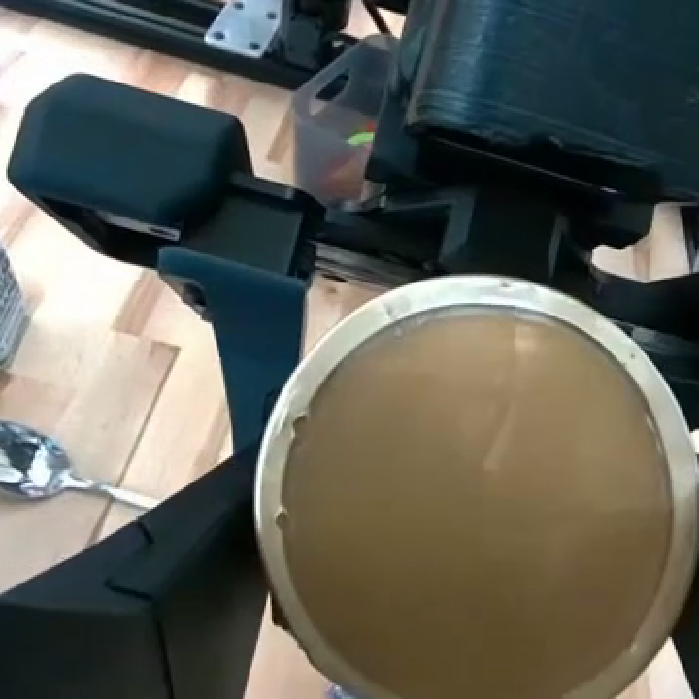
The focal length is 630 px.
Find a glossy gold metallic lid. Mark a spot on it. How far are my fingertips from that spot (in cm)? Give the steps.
Where the fingertips would meet: at (454, 465), depth: about 11.0 cm
Glossy gold metallic lid: at (478, 482), depth: about 8.0 cm
Ahead = object depth - fingertip depth = 8.0 - 11.0 = -3.0 cm
Right of the fingertips: about 0.0 cm
Down from the fingertips: about -0.3 cm
Distance = sqrt(ahead^2 + right^2 + down^2) = sqrt((-3.0)^2 + 0.0^2 + (-0.3)^2) = 3.0 cm
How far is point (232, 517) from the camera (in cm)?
7.9
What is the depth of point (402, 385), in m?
0.080
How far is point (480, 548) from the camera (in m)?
0.080
